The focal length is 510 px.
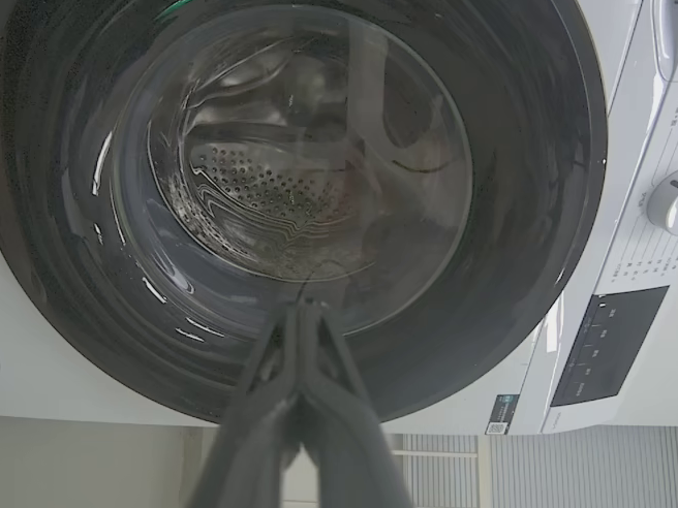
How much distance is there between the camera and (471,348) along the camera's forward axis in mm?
468

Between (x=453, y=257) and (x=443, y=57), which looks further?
(x=453, y=257)

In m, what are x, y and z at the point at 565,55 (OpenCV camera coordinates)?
(0.153, -0.134, 0.356)

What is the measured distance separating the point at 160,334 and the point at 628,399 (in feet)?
1.82

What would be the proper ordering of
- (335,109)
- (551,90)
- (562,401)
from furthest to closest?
(562,401), (335,109), (551,90)

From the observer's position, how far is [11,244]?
1.367 feet

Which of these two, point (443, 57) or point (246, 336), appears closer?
point (443, 57)

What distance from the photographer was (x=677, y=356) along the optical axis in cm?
58.9

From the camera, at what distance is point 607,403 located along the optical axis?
0.60 metres

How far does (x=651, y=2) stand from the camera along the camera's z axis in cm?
37.0

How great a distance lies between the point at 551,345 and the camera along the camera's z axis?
1.743 feet

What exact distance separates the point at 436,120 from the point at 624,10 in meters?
0.15

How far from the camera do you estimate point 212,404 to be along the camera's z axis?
1.634 feet

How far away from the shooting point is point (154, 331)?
1.564 feet

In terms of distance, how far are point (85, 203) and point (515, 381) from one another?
46.6cm

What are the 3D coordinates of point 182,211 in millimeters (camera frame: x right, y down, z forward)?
(-159, -44, 511)

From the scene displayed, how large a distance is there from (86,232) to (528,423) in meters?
0.52

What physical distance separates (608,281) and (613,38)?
0.23 m

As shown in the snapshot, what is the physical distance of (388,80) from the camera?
0.42m

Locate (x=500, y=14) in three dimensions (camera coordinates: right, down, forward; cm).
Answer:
(10.6, -15.7, 34.5)

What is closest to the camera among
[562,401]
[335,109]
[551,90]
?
[551,90]

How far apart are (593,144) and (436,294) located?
0.580 ft
